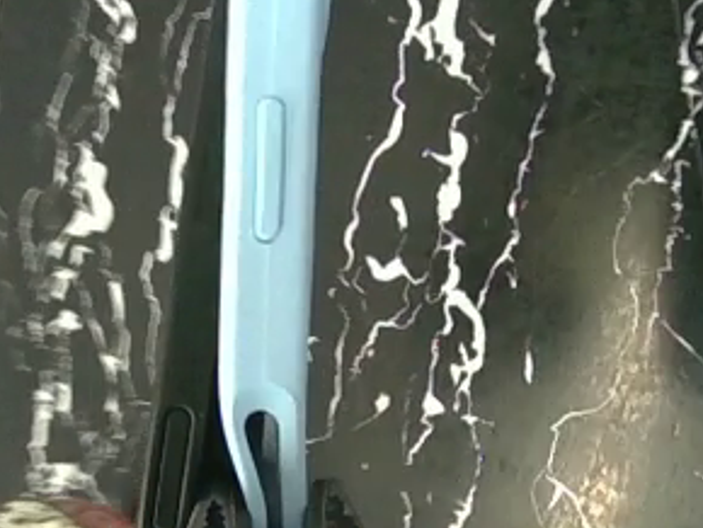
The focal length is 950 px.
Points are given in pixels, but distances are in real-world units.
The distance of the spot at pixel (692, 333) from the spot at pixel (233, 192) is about 19 cm.
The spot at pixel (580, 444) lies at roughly 30 cm from the camera.
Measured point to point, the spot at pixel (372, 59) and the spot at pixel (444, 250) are 7 cm apart.
